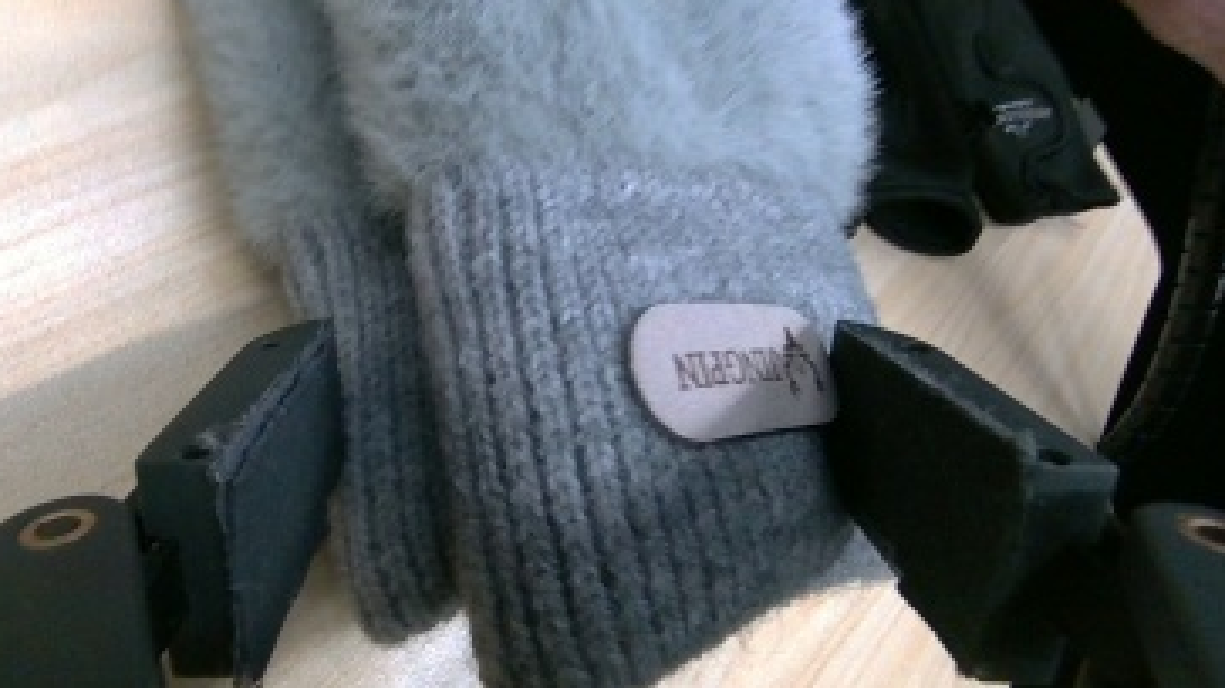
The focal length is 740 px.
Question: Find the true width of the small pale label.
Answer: 0.024 meters.

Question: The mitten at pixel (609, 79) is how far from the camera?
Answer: 0.111 meters.

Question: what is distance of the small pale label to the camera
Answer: 0.102 meters.

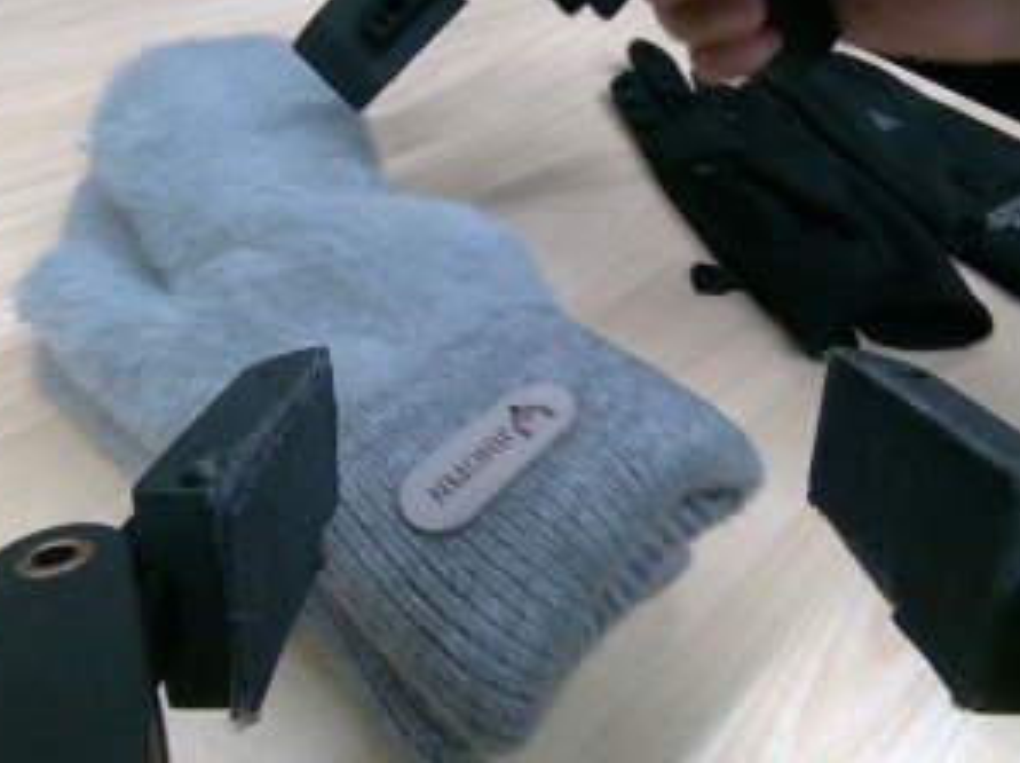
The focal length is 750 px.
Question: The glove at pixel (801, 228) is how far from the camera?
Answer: 0.298 meters.

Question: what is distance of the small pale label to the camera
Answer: 0.133 meters.

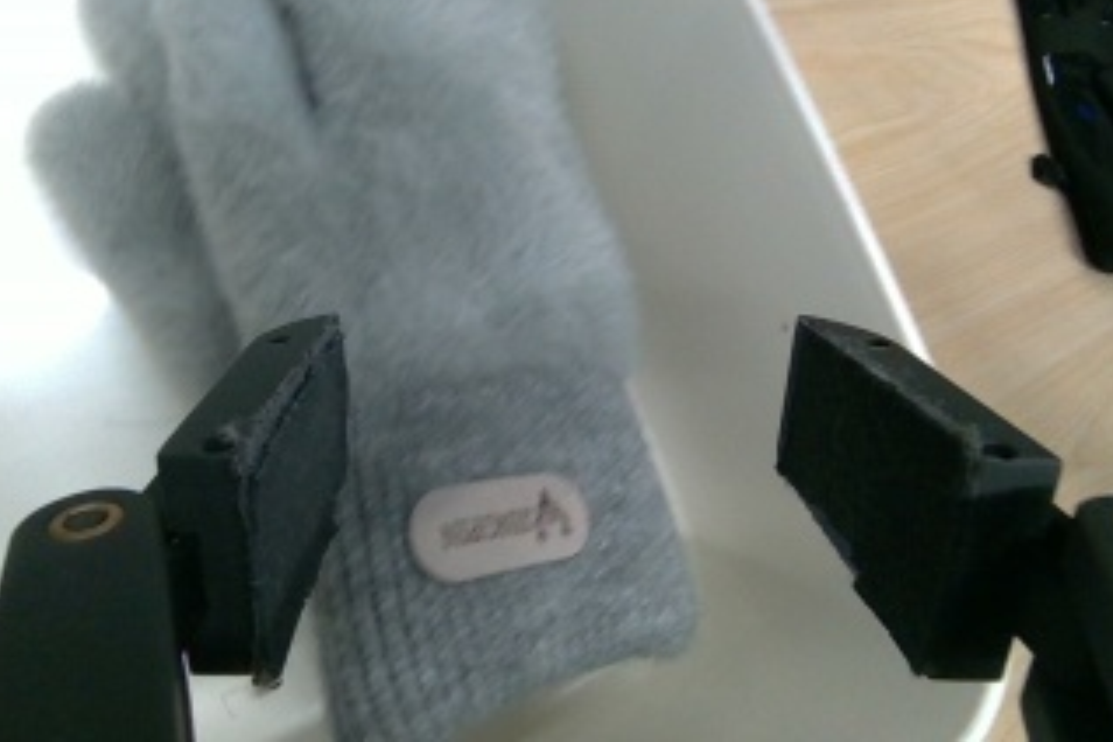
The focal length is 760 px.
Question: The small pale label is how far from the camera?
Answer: 0.136 meters.

